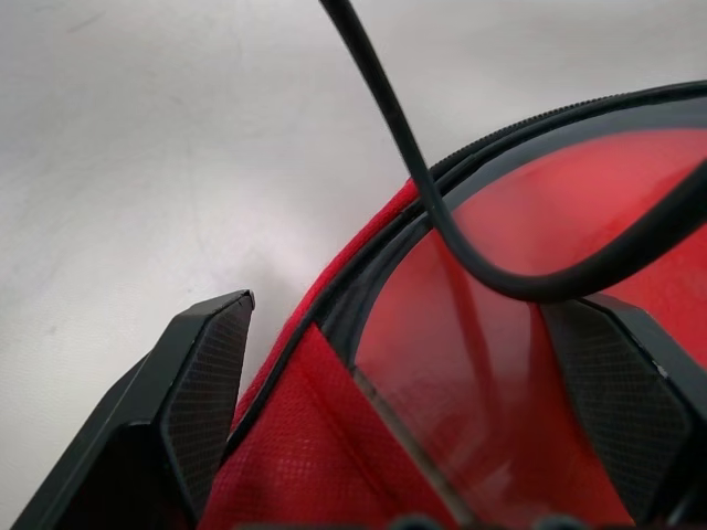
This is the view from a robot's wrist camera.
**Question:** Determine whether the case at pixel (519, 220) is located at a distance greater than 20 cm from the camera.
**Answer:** No

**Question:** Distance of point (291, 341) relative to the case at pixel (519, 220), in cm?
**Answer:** 6.6 cm

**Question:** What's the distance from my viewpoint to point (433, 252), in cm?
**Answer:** 10.9 cm

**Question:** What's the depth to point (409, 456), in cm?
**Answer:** 8.8 cm

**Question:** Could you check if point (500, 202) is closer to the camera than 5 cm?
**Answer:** No

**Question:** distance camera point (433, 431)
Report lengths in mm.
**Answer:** 94 mm

